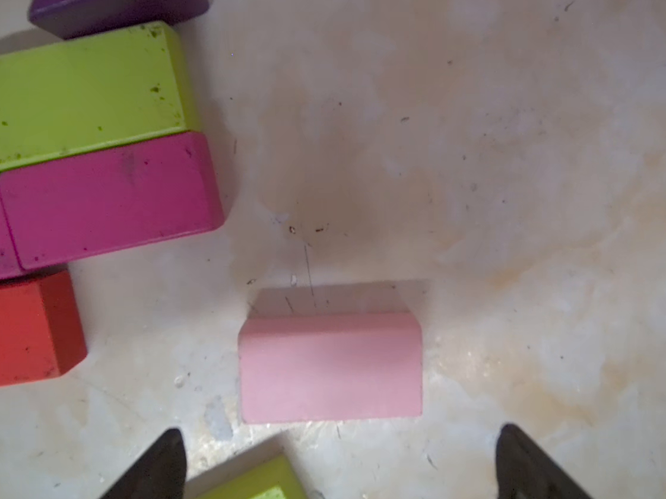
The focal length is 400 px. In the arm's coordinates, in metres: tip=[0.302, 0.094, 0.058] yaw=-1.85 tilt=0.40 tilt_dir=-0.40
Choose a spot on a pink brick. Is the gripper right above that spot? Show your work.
Pink brick: at (339, 366)
Going straight down, the gripper lands at: (333, 386)
Offset right in the image ≈ 0.002 m
Offset up in the image ≈ 0.006 m
Image right, in the arm's axes = (cos(yaw), sin(yaw)) = (cos(-1.85), sin(-1.85)) = (-0.276, -0.961)
Image up, in the arm's axes = (-sin(yaw), cos(yaw)) = (0.961, -0.276)
Move = offset right × image right + offset up × image up = 0.002 × (-0.276, -0.961) + 0.006 × (0.961, -0.276) = (0.005, -0.004) m
New position = tip + move = (0.302, 0.094) + (0.005, -0.004) = (0.307, 0.090) m
Distance to move = √(0.005² + (-0.004)²) = 0.006 m
Lined up (within 0.02 m)? 0.006 < 0.02, so yes
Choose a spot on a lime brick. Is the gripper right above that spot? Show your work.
Lime brick: at (93, 92)
Going straight down, the gripper lands at: (333, 386)
Offset right in the image ≈ -0.070 m
Offset up in the image ≈ 0.086 m
Image right, in the arm's axes = (cos(yaw), sin(yaw)) = (cos(-1.85), sin(-1.85)) = (-0.276, -0.961)
Image up, in the arm's axes = (-sin(yaw), cos(yaw)) = (0.961, -0.276)
Move = offset right × image right + offset up × image up = -0.070 × (-0.276, -0.961) + 0.086 × (0.961, -0.276) = (0.102, 0.044) m
New position = tip + move = (0.302, 0.094) + (0.102, 0.044) = (0.404, 0.138) m
Distance to move = √(0.102² + 0.044²) = 0.111 m
Lined up (within 0.02 m)? 0.111 ≥ 0.02, so no
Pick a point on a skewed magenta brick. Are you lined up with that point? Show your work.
Skewed magenta brick: at (137, 194)
Going straight down, the gripper lands at: (333, 386)
Offset right in the image ≈ -0.060 m
Offset up in the image ≈ 0.059 m
Image right, in the arm's axes = (cos(yaw), sin(yaw)) = (cos(-1.85), sin(-1.85)) = (-0.276, -0.961)
Image up, in the arm's axes = (-sin(yaw), cos(yaw)) = (0.961, -0.276)
Move = offset right × image right + offset up × image up = -0.060 × (-0.276, -0.961) + 0.059 × (0.961, -0.276) = (0.073, 0.041) m
New position = tip + move = (0.302, 0.094) + (0.073, 0.041) = (0.375, 0.135) m
Distance to move = √(0.073² + 0.041²) = 0.084 m
Lined up (within 0.02 m)? 0.084 ≥ 0.02, so no
